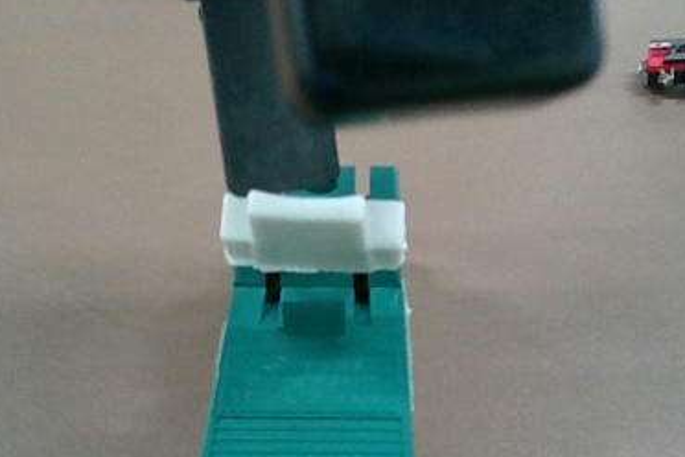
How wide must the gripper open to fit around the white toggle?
1.8 cm.
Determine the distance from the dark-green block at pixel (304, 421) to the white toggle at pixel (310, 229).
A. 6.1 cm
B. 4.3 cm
B
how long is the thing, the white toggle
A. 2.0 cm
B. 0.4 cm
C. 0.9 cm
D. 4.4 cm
D
